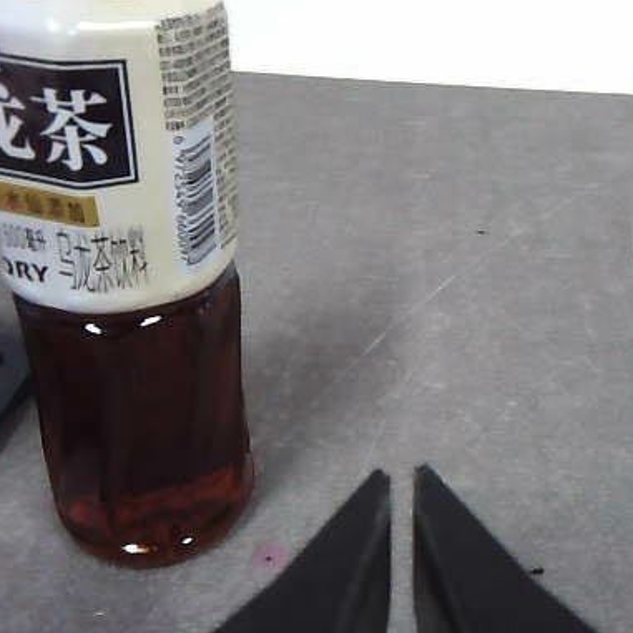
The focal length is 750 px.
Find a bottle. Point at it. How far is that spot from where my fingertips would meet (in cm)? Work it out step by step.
Where the fingertips would meet: pixel (404, 492), depth ≈ 12.3 cm
Bottle: pixel (88, 32), depth ≈ 15.0 cm
Ahead = object depth − fingertip depth = 15.0 − 12.3 = 2.7 cm
Right of the fingertips ≈ -6.3 cm
Down from the fingertips ≈ -8.6 cm
Straight-line distance = √(ahead² + right² + down²) = √(2.7² + (-6.3)² + (-8.6)²) = 11.0 cm
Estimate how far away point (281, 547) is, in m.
0.25
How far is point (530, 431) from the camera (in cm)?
30.5
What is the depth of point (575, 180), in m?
0.52
